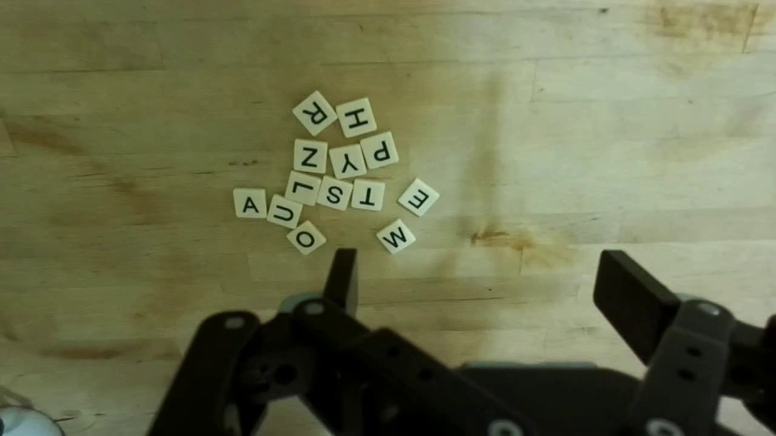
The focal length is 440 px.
width of the letter tile at (348, 161)? Give it in centimetres. Just the number.

1.8

From the letter tile at (348, 161), how far is the pale wooden tabletop at (607, 133)? Give it in centimetres. Just the number.

14.9

Report the depth value at the letter tile at (348, 161). Give it in centimetres. Just the number.

25.8

